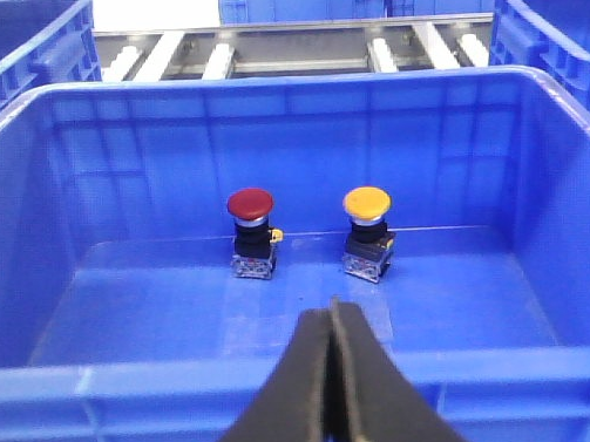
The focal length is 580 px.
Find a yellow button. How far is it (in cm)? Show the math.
Pixel: (366, 202)
Edges: (344, 203), (390, 203)
Span in pixels = 390 - 344 = 46 px
Actual span ≈ 3.7 cm
Distance = focal length × actual span / span in pixels = 580 × 3.7 / 46 = 46.7 cm
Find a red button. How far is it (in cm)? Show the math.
Pixel: (249, 204)
Edges: (228, 204), (272, 204)
Span in pixels = 272 - 228 = 44 px
Actual span ≈ 3.7 cm
Distance = focal length × actual span / span in pixels = 580 × 3.7 / 44 = 48.8 cm
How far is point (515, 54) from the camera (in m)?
0.659
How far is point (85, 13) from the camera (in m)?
0.734
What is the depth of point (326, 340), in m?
0.097
